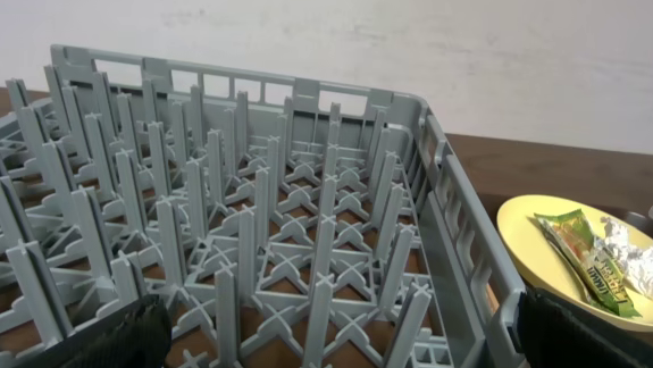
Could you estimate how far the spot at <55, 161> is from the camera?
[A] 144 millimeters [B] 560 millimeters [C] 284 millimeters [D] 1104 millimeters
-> C
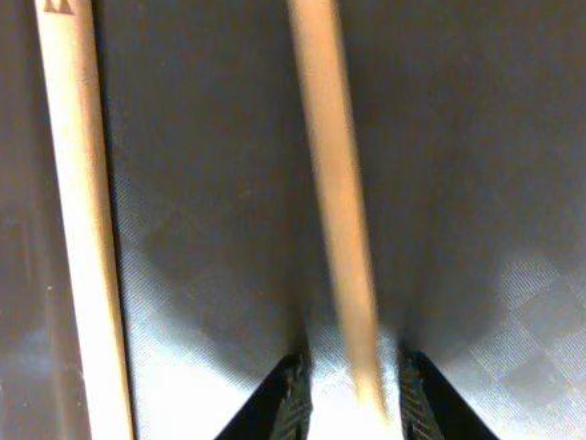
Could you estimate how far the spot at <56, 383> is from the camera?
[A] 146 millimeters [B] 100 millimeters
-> B
